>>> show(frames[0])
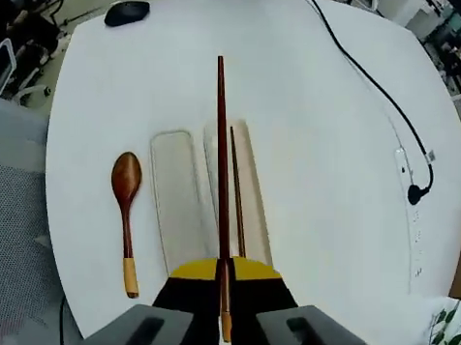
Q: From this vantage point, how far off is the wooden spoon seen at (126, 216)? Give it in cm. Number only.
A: 21.7
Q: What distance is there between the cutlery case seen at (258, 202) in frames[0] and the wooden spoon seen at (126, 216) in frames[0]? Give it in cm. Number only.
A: 15.6
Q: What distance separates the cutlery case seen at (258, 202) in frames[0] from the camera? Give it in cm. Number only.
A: 23.0
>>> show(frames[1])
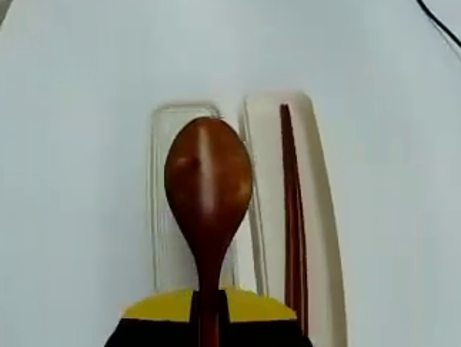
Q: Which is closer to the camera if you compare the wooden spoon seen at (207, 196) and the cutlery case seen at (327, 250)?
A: wooden spoon
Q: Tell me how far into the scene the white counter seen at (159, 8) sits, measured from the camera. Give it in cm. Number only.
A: 26.5
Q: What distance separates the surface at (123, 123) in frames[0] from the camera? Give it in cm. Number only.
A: 24.5
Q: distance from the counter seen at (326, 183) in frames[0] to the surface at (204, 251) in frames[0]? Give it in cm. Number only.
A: 17.8
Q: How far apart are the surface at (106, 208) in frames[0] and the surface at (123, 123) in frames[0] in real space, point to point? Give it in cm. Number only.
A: 11.7
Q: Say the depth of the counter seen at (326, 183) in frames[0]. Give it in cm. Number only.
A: 25.4
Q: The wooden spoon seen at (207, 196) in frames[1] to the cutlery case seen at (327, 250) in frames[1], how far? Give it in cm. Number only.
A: 10.7
